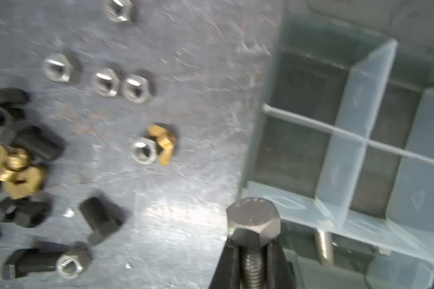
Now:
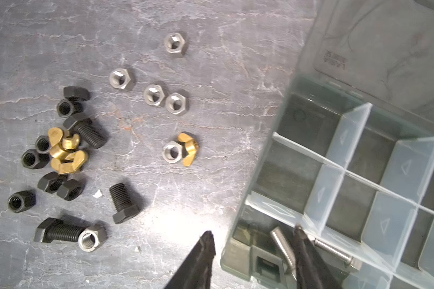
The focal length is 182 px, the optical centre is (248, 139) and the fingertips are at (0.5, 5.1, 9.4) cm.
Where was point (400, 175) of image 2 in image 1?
out of view
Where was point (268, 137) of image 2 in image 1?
[260, 113]
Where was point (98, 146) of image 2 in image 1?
[52, 158]
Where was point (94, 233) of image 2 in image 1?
[73, 258]
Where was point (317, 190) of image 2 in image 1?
[330, 169]
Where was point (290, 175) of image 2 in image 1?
[292, 155]
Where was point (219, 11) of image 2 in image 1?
out of view
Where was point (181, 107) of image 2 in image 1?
[144, 92]
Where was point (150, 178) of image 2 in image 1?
[126, 185]
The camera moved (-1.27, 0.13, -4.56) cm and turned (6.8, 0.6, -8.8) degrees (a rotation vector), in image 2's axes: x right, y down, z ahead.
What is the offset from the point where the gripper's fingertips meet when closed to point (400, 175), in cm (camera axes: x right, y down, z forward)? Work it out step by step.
Same point in image 1: out of view, so can't triangulate
Estimated depth: about 19.7 cm
Right of the camera: about 16.4 cm
Down from the camera: about 3.7 cm
Offset = (right, down, depth) - fingertips = (16.4, 3.7, 19.7) - (0.5, 5.1, 9.4) = (15.9, -1.4, 10.3) cm
Would closing now pinch that exact spot? no
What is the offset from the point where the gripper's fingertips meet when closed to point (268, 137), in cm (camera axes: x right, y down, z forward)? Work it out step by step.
Same point in image 1: (260, 113)
Lens distortion: small
Without the rotation = (260, 113) rotated by (-6.8, -0.6, 8.8) degrees = (260, 137)
Parallax in x = 260 - 268 = -8 px, too small to triangulate
Estimated depth: about 22.6 cm
Right of the camera = (x - centre x) * depth / focal length = (268 - 248) * 22.6 / 182 = 2.5 cm
Down from the camera = (y - centre y) * depth / focal length = (137 - 139) * 22.6 / 182 = -0.2 cm
Offset = (right, down, depth) - fingertips = (2.5, -0.2, 22.6) - (0.5, 5.1, 9.4) = (2.0, -5.3, 13.2) cm
Would closing now pinch that exact spot? no
